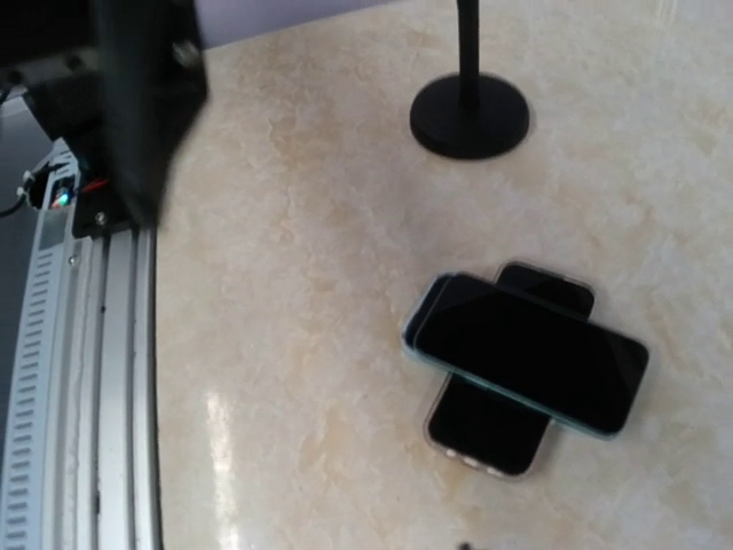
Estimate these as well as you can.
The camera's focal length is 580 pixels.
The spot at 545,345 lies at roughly 37.1 centimetres from the camera.
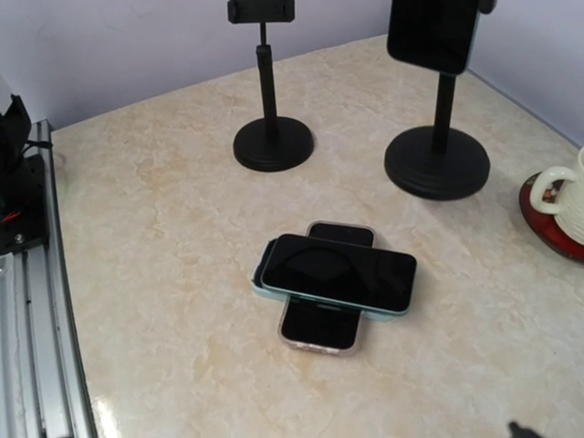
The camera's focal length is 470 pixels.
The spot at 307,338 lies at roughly 41.4 centimetres from the camera.
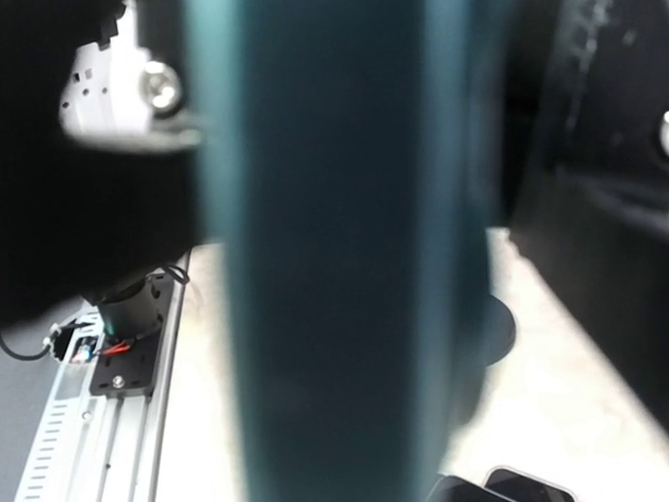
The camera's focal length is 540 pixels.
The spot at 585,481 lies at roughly 40.3 centimetres from the camera.
